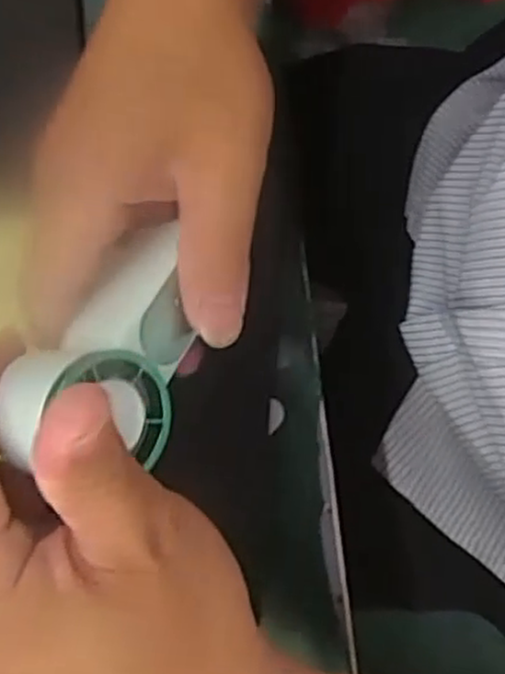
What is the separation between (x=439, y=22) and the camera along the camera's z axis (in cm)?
100.6

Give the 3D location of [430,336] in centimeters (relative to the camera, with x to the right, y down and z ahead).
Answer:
(9.8, -0.1, 39.1)

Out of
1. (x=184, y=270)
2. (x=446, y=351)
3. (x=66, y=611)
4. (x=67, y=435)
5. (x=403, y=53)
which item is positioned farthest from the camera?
(x=403, y=53)

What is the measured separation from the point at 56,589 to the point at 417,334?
259 millimetres

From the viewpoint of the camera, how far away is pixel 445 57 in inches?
21.18

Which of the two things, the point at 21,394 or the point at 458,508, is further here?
the point at 458,508

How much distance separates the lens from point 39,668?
0.20 metres

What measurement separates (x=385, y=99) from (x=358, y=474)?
0.989ft

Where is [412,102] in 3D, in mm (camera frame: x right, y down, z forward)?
(134, -195, 568)

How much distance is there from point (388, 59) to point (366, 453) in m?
0.31

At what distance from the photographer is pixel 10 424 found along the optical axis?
223 mm

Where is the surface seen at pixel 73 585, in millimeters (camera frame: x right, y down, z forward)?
(-44, 61, 194)

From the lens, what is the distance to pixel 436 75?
54.8 centimetres

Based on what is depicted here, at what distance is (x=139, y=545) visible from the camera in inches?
7.68

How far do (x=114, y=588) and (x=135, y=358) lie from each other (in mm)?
61

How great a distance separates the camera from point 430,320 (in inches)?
15.28

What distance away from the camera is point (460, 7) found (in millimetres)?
983

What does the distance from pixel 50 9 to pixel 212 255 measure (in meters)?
0.21

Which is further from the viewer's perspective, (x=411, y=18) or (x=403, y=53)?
(x=411, y=18)

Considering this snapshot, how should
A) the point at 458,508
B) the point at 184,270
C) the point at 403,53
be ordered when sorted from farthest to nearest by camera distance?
the point at 403,53 → the point at 458,508 → the point at 184,270

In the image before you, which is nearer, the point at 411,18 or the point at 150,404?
the point at 150,404

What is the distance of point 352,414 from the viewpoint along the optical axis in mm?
502
